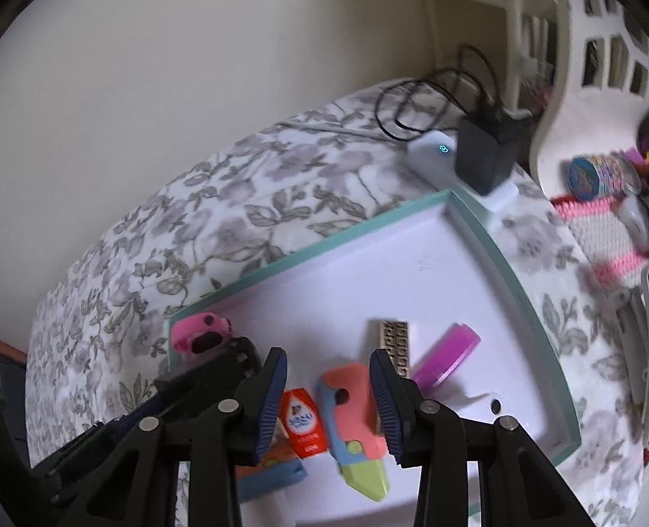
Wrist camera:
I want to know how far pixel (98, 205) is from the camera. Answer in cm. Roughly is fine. 42 cm
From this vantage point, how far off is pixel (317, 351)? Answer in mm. 210 mm
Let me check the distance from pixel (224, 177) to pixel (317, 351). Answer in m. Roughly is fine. 0.29 m
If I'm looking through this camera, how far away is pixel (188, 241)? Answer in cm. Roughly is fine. 33 cm
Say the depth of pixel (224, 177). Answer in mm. 371 mm
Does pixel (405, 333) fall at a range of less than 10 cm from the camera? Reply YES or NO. NO
